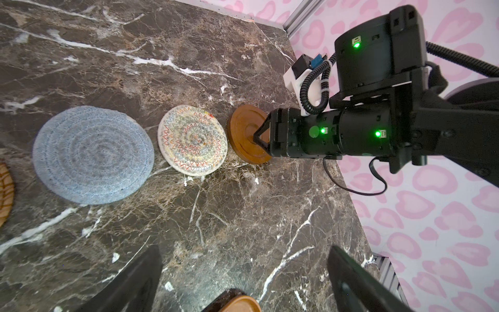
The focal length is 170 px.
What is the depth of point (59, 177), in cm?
17.5
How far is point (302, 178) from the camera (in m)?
0.391
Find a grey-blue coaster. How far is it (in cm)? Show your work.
Position in the image: (94, 151)
Edge pixels: (84, 203), (101, 108)
Size in the image = √((101 − 84)² + (203 − 108)²) = 97 px
True size ≈ 10.3 cm
Depth = focal length × true size ÷ size in the image = 170 × 10.3 ÷ 97 = 18.1 cm
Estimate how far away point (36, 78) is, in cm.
18.9
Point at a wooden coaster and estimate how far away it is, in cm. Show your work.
Position in the image: (248, 117)
Edge pixels: (245, 104), (251, 163)
Size in the image = √((251 − 245)² + (163 − 104)²) = 59 px
True size ≈ 10.7 cm
Depth = focal length × true size ÷ size in the image = 170 × 10.7 ÷ 59 = 30.8 cm
